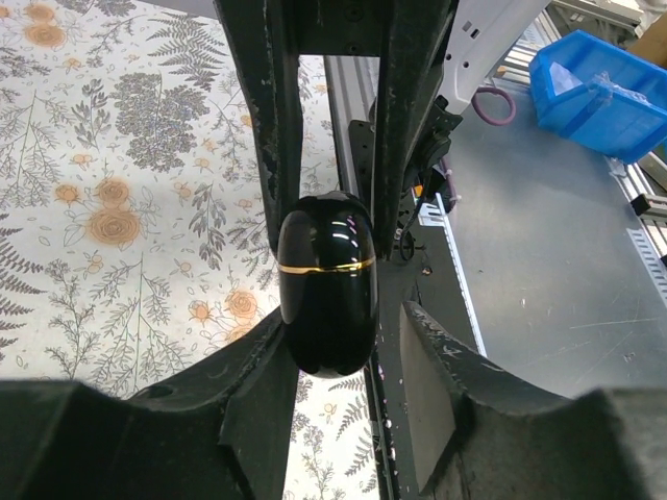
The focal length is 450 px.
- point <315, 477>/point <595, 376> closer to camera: point <315, 477>
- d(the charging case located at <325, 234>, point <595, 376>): 53 cm
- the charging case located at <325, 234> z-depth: 10 cm
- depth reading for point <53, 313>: 38 cm
